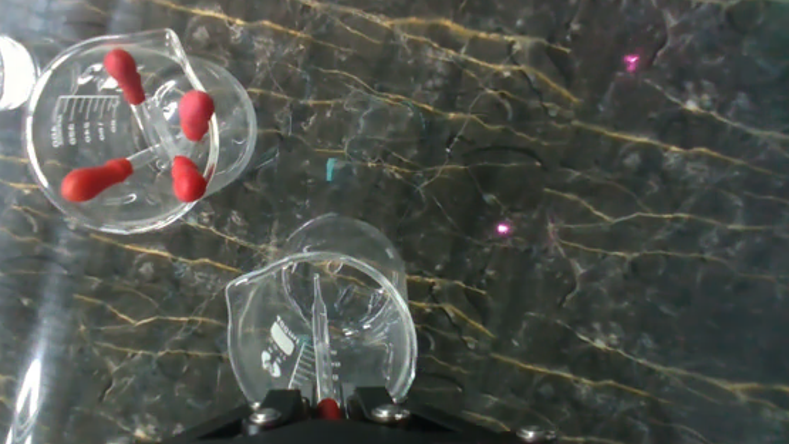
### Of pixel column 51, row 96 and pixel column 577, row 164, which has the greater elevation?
pixel column 51, row 96

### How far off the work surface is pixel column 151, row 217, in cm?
roughly 10.3 centimeters

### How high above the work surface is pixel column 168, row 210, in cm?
roughly 10.1 centimeters

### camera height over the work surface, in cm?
roughly 37.5 centimeters

